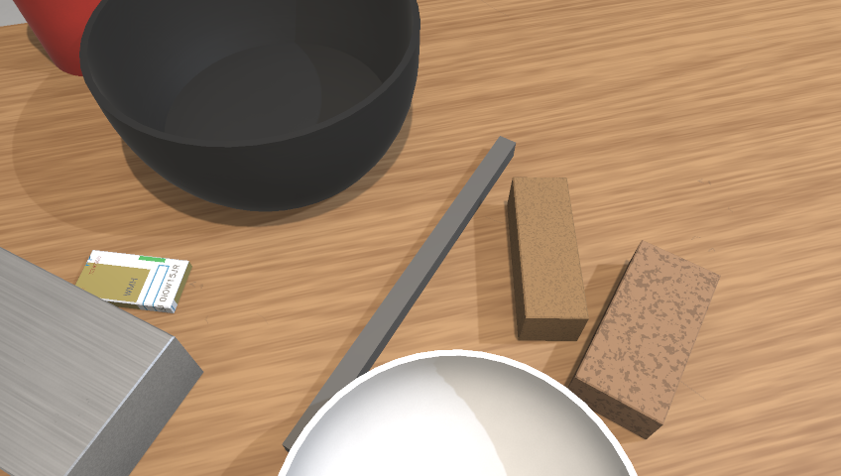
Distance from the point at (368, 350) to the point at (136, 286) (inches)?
6 inches.

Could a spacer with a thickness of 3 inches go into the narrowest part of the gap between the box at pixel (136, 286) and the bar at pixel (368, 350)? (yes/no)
Yes.

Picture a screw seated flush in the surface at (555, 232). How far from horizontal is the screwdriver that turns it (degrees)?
90°.

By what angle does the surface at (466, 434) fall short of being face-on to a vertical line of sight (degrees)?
34°.

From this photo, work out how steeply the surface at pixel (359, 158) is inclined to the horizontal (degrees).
80°.

